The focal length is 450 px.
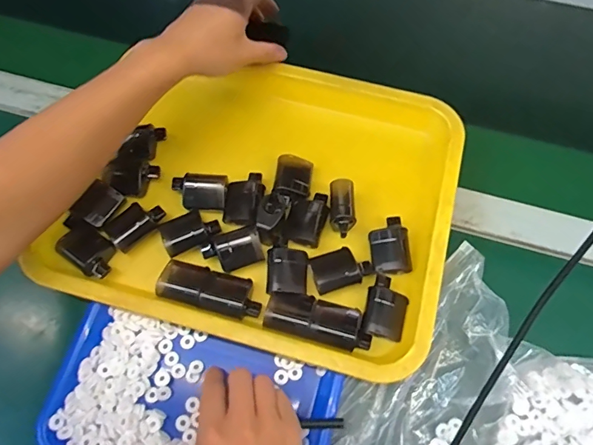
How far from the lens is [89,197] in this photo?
1.486 feet

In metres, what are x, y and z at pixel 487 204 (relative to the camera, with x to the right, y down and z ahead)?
(0.214, -0.021, 0.499)

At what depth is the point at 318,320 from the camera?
0.403 meters

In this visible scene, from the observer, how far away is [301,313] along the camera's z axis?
1.324ft

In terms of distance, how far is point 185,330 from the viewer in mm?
440

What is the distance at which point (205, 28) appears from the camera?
420 millimetres

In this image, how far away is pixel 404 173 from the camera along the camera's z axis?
46.1 cm

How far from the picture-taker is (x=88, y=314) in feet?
1.380

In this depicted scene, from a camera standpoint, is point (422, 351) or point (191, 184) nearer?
point (422, 351)

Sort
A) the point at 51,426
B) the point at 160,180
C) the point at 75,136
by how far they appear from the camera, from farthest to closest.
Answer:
the point at 160,180 > the point at 51,426 > the point at 75,136

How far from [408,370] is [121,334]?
0.884 ft

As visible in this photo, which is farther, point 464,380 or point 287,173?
point 287,173

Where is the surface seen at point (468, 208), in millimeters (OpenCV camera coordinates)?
(190, -15, 494)

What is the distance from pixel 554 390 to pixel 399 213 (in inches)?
8.62

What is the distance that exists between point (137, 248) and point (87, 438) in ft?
0.571

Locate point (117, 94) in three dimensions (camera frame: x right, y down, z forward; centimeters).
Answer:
(-15.4, -11.0, 38.6)

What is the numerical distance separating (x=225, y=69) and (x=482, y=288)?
1.065 ft

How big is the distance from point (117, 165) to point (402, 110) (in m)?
0.310

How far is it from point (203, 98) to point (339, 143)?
159mm

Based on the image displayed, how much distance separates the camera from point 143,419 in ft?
1.323

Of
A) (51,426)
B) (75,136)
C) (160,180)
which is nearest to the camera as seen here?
(75,136)

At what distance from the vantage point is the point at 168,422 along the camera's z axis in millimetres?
410

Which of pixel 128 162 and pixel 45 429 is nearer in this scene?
pixel 45 429
